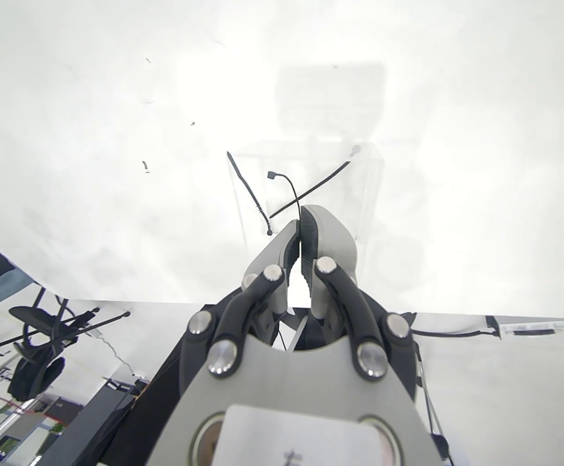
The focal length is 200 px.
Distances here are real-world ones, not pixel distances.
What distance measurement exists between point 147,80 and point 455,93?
0.213 metres

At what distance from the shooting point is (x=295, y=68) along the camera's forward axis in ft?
0.411

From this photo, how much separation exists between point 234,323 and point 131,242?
0.288 m

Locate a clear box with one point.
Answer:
(371,189)

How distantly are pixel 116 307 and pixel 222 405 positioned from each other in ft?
9.598

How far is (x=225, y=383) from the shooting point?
53 millimetres

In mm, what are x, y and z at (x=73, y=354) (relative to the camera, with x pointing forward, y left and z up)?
(3459, 4001, -2417)

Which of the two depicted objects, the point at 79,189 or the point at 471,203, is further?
the point at 79,189

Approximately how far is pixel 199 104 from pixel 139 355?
3947 mm

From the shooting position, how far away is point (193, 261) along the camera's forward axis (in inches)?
10.02

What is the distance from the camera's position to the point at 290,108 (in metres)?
0.138

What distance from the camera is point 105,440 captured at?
1.675ft

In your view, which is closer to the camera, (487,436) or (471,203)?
(471,203)

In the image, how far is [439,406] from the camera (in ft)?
5.214

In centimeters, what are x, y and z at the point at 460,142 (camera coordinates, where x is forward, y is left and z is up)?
(12.6, -10.3, 4.8)

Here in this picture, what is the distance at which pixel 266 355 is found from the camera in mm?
58

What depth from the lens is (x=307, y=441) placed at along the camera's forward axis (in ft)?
0.141

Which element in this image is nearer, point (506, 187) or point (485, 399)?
point (506, 187)
